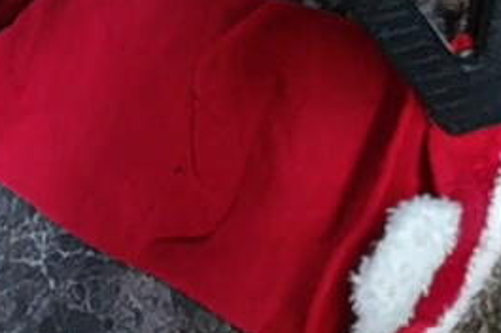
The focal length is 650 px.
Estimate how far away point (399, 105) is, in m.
0.14
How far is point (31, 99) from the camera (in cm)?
18.7
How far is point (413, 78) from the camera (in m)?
0.12
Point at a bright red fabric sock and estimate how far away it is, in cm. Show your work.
Pixel: (220, 135)
Opposite edges: (124, 262), (293, 5)
Size in the image = √((293 − 124)² + (262 − 5)²) = 308 px
Physical size ≈ 8.0 cm
Depth = focal length × physical size ÷ size in the image = 650 × 8.0 ÷ 308 = 16.9 cm
